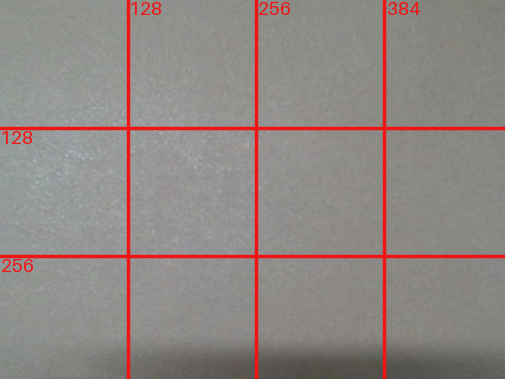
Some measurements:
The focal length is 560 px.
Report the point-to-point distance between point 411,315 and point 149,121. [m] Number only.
0.093
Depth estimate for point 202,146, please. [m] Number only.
0.161
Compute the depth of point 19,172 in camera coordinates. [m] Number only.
0.160
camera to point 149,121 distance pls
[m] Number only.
0.163
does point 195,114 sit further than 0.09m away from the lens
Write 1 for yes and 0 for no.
1
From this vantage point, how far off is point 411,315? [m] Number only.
0.152
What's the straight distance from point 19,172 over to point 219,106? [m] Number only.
0.061
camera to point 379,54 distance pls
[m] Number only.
0.166
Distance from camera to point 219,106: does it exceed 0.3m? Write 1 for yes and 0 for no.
0
